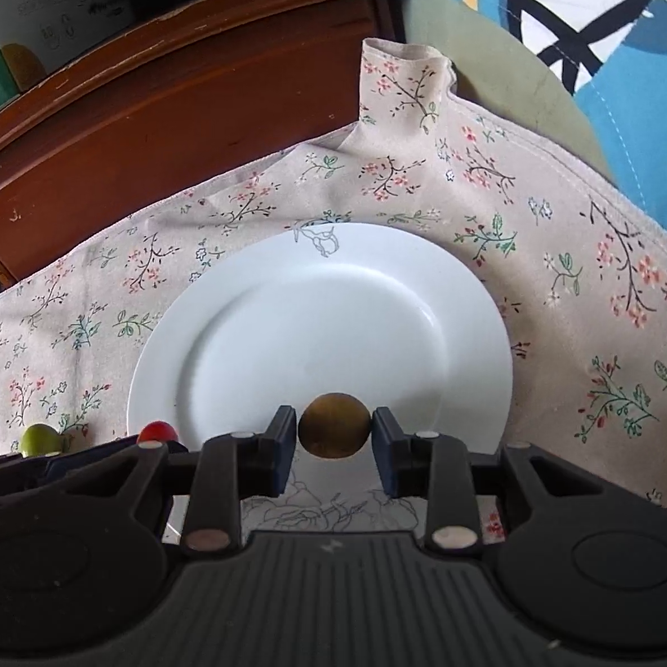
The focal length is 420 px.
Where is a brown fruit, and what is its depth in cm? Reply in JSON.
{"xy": [335, 427], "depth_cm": 13.6}
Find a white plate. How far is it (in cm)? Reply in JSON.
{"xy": [314, 334], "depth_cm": 22.9}
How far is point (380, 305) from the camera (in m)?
0.228
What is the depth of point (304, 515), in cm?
16.4
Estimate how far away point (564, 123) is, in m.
0.148
